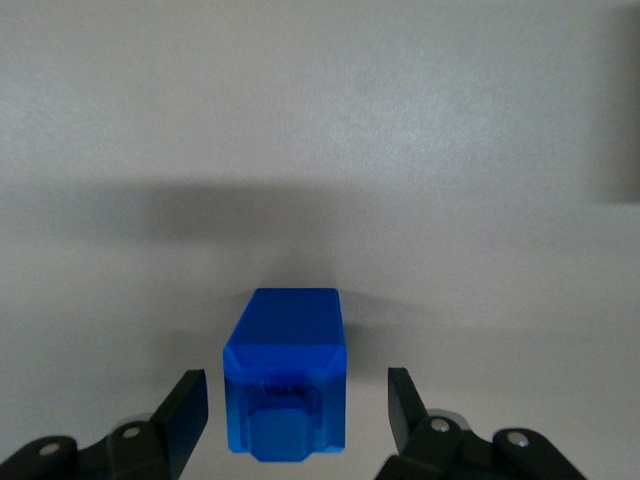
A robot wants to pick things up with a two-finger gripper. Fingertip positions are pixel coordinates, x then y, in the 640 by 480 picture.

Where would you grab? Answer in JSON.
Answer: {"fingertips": [[207, 374], [369, 374]]}

